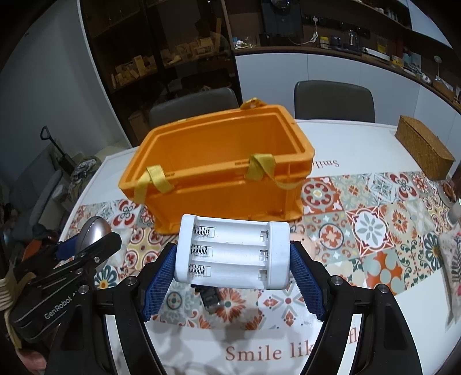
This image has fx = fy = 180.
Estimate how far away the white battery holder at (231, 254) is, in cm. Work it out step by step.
Physical size ≈ 4.7 cm
Edges: (230, 288), (236, 219)
Size in pixels = sqrt((236 - 230)^2 + (288 - 219)^2) = 69 px
Depth = focal length * physical size / size in pixels = 180 * 4.7 / 69 = 12.3 cm
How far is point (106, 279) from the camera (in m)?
0.286
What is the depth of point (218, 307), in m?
0.237
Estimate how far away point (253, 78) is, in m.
0.778
